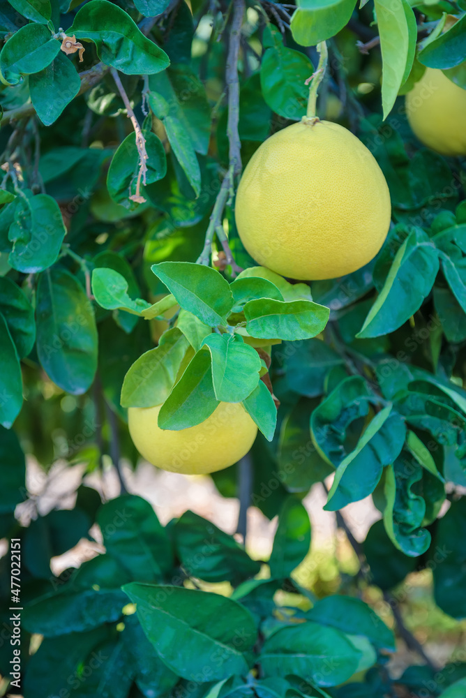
The image puts the light green young leaf seen at (404, 285) at a depth of 873 mm.
Pixel (260, 591) is at a depth of 1060 mm.
In this image, the depth of the fruit stem is roughly 829 mm.
From the fruit stem seen at (316, 83) to the green leaf seen at (195, 630) it is 540 mm.
The camera is separated from pixel (233, 427) by 828 mm.
